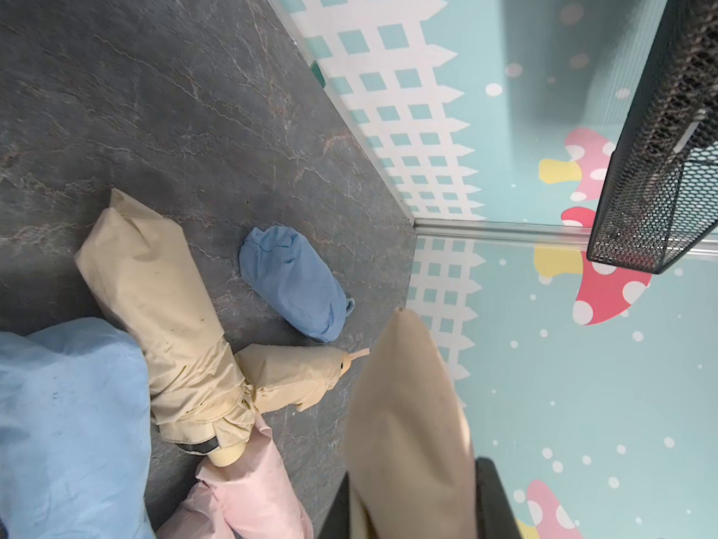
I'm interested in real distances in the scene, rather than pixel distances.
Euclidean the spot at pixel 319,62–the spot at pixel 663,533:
0.873 m.
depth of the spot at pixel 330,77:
0.505 m.
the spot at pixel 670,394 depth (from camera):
0.583 m.
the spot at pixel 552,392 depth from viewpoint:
0.668 m.
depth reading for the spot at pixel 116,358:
0.219 m.
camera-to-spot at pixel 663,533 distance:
0.535 m.
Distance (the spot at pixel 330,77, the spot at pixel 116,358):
0.415 m.
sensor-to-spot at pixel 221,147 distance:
0.332 m.
